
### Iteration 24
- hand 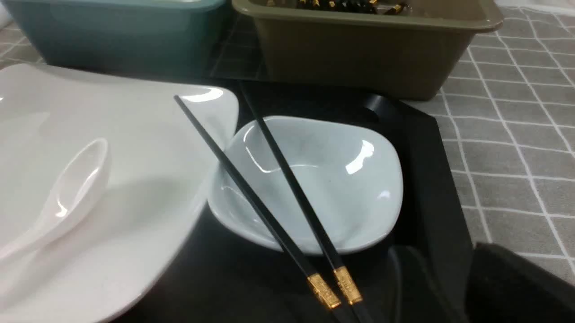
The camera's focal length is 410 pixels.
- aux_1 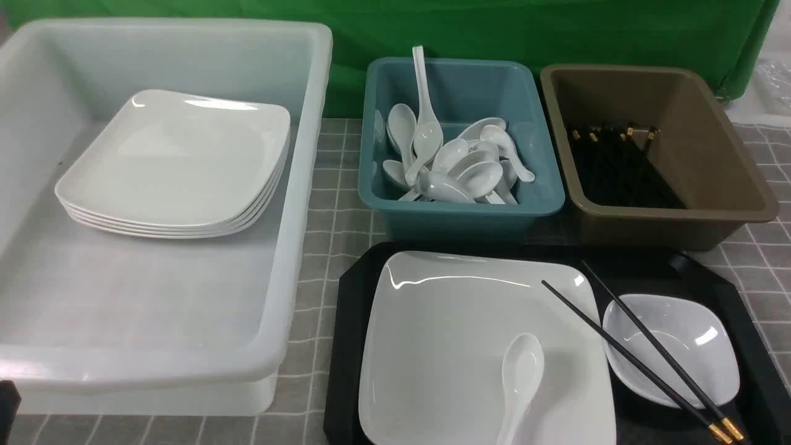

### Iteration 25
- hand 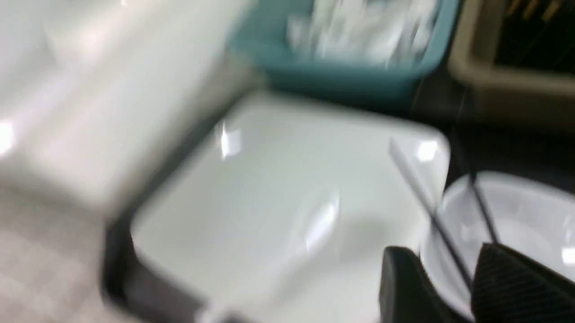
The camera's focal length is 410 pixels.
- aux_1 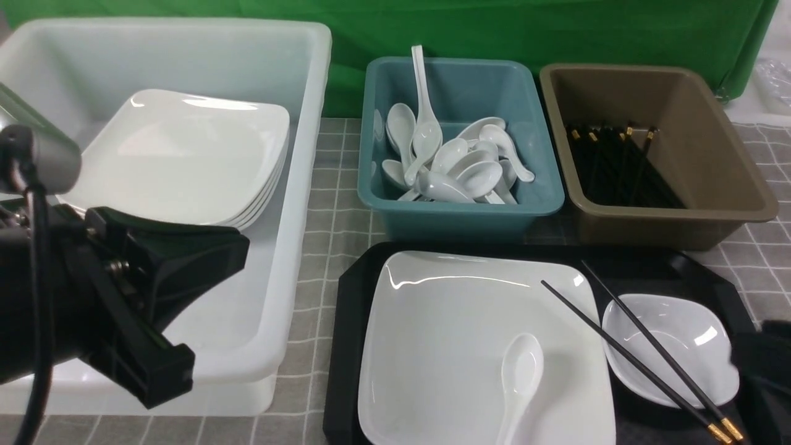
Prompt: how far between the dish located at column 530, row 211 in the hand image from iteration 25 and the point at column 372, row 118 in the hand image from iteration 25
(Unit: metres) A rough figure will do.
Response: about 0.17 m

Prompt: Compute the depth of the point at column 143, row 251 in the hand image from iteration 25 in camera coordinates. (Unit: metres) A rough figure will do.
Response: about 0.38 m

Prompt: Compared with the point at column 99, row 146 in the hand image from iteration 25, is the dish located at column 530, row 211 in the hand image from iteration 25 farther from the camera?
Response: no

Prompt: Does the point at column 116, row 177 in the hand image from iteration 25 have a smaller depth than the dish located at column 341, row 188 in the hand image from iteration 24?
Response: no

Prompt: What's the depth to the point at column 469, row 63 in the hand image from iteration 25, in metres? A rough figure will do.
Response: about 0.37 m

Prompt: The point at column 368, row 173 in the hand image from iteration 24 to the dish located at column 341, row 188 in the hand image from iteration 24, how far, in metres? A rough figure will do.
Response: about 0.02 m

